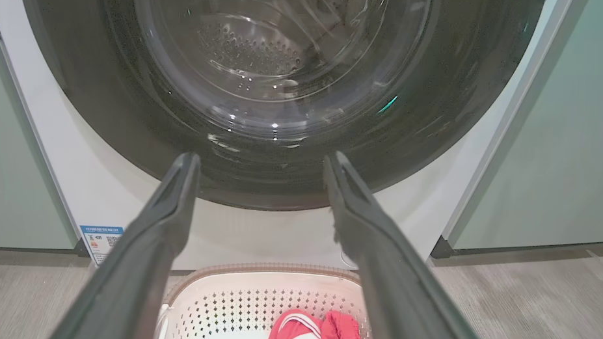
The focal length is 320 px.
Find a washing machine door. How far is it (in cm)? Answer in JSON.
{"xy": [474, 60], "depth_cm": 32.6}
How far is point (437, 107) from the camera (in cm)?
35.8
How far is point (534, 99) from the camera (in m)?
0.408
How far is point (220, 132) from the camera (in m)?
0.397
